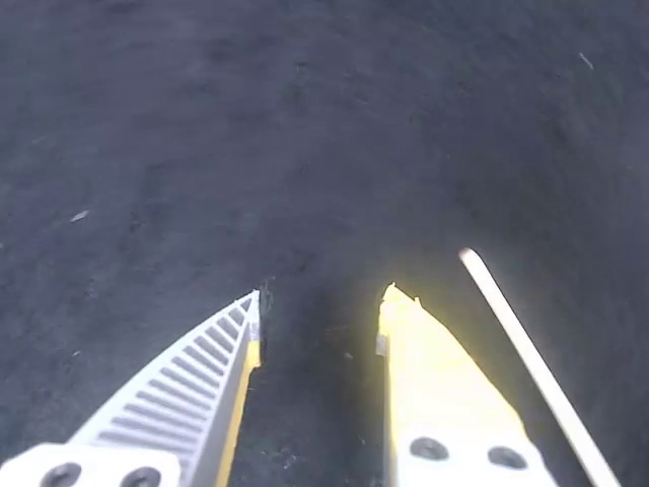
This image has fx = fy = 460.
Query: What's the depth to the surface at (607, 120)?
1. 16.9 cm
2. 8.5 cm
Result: 1. 16.9 cm
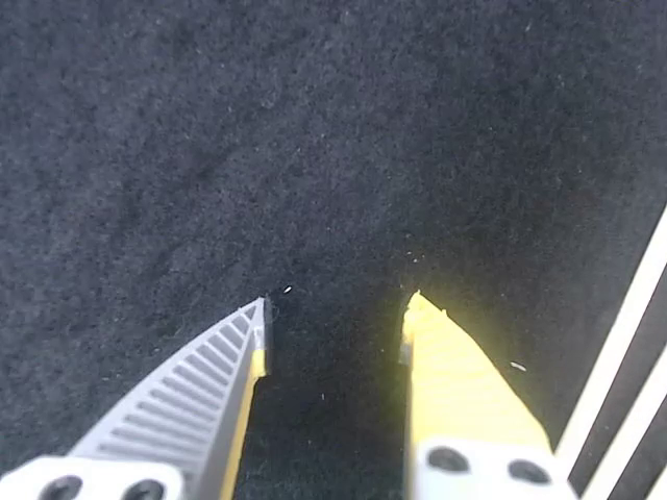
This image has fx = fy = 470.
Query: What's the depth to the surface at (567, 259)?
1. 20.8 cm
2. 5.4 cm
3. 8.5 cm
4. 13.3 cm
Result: 4. 13.3 cm
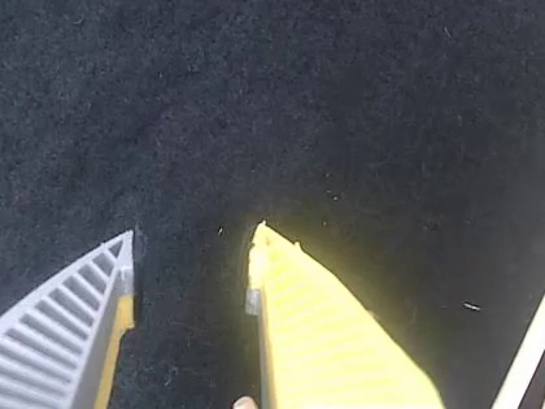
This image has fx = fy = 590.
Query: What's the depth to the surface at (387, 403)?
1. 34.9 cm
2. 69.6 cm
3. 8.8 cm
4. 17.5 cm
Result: 3. 8.8 cm
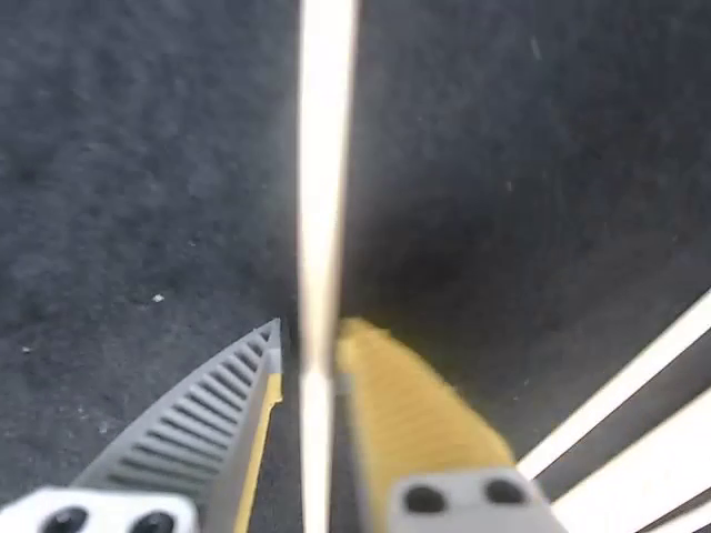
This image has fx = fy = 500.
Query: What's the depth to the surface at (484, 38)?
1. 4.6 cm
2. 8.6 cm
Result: 2. 8.6 cm
